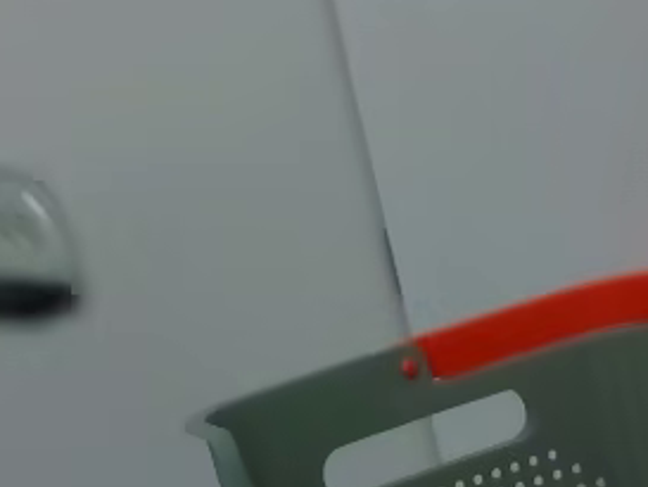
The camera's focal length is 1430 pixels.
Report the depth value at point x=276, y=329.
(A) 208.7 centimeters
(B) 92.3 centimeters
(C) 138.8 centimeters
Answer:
B
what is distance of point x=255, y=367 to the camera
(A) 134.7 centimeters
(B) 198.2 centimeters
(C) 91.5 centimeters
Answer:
C
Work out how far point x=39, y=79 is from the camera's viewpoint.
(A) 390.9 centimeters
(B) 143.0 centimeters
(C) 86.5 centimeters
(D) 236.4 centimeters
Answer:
C
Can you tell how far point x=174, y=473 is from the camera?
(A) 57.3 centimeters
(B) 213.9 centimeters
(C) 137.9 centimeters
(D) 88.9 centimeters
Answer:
D
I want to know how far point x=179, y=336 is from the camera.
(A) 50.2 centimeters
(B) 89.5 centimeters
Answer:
B
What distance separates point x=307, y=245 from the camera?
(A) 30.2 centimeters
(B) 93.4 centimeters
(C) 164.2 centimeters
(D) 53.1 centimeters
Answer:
B
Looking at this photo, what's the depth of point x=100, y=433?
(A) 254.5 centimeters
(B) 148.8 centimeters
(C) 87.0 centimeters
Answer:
C
